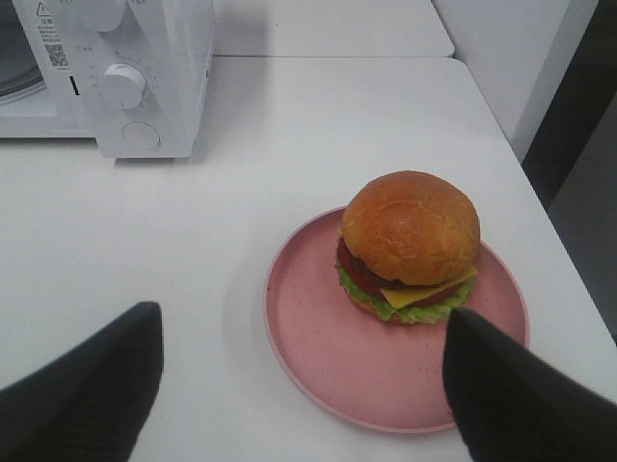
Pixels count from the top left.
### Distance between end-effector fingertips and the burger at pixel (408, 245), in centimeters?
22.8 centimeters

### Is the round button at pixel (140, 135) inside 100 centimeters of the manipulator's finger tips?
Yes

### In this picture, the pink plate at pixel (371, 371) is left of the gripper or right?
Right

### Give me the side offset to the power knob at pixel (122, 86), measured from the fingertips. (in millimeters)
Left by 156 millimeters

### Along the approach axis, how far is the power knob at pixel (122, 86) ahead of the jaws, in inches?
13.3 inches

